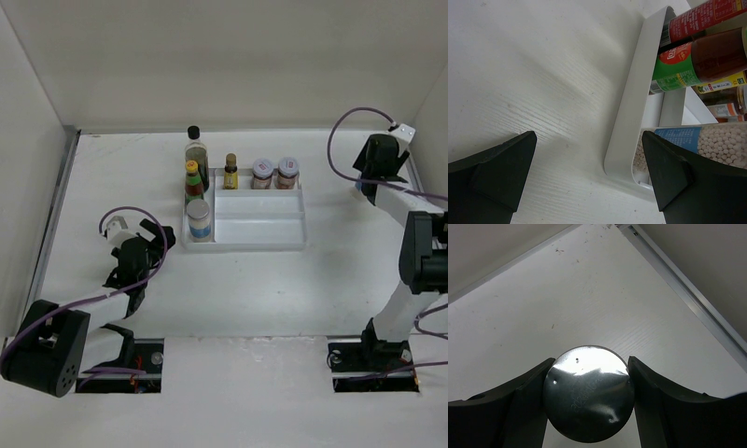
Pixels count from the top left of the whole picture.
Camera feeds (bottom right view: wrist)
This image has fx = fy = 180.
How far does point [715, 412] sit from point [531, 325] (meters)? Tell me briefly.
The distance of point [531, 325] from point [715, 412] is about 0.281 m.
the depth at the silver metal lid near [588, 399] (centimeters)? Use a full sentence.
From where the picture was taken, the silver metal lid near [588, 399] is about 10.3 cm away.
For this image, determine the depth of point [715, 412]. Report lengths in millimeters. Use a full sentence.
Seen from the camera, point [715, 412] lies at a depth of 44 mm.
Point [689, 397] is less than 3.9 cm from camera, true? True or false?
False.
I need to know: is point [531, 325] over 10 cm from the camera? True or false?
True.
